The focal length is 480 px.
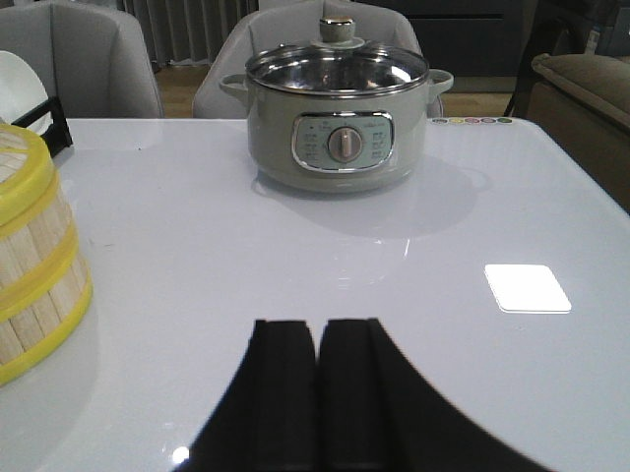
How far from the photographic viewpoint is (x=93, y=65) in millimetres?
958

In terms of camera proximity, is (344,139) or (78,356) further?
(344,139)

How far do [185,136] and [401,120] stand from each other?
0.39 meters

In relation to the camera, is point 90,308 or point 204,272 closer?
point 90,308

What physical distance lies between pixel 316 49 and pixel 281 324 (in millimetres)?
561

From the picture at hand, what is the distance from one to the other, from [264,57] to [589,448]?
56.2 centimetres

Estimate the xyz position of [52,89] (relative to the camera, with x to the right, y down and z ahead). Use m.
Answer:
(-0.530, -0.276, 1.000)

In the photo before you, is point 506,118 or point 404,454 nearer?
point 404,454

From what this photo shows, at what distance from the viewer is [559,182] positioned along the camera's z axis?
2.187ft

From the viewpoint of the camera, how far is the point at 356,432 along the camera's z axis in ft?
0.27

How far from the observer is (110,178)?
0.68 m

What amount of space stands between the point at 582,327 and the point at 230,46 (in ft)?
2.57

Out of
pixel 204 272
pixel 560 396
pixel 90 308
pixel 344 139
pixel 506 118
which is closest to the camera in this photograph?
pixel 560 396

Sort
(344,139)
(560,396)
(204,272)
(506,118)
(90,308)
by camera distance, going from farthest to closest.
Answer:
(506,118) → (344,139) → (204,272) → (90,308) → (560,396)

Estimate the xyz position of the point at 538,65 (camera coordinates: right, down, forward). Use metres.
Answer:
(0.741, -0.520, 1.596)

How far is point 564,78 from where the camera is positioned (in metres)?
1.46

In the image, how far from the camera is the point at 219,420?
80 mm

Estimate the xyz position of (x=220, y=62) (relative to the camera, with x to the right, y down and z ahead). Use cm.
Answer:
(-17.7, -31.4, 94.0)

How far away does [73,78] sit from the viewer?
3.220ft

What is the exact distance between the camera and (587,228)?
57.0cm

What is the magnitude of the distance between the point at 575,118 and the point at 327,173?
1117 millimetres

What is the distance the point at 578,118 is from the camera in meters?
1.38

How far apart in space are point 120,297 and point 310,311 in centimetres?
18.5
